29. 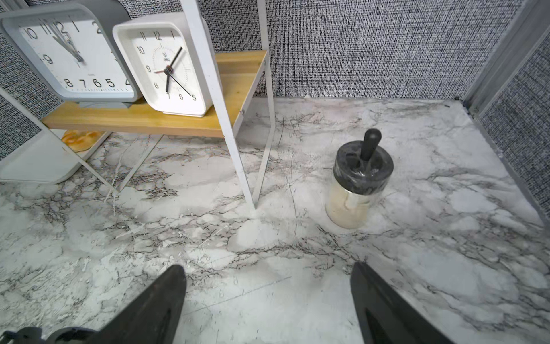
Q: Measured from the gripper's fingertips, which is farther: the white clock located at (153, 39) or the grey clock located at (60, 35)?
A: the grey clock
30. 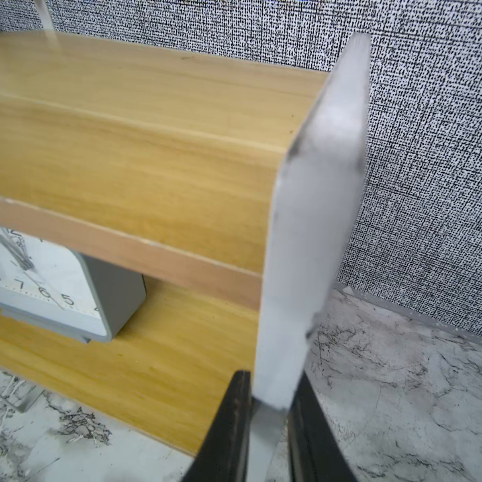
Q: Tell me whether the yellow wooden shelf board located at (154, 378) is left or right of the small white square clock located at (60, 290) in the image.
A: right
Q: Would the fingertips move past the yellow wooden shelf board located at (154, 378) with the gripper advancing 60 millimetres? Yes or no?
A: no
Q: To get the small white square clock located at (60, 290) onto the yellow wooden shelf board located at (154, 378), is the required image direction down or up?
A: down
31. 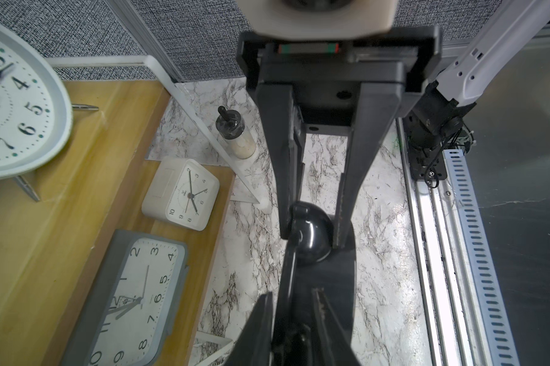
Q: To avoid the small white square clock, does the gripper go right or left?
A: right
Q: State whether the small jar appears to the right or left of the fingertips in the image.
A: left
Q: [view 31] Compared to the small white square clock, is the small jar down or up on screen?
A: up
